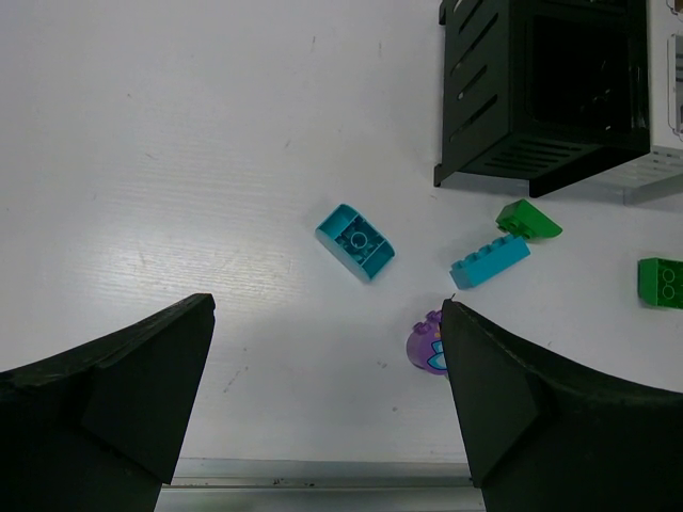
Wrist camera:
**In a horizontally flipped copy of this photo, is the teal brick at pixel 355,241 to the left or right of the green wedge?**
right

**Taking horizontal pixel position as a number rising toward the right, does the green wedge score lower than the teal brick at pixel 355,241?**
no

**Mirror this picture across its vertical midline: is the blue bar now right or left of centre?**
left

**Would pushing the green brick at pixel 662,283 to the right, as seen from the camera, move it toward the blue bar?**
no

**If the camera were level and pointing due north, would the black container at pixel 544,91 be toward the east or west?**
east

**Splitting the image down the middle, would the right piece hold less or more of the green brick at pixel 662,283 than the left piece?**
more

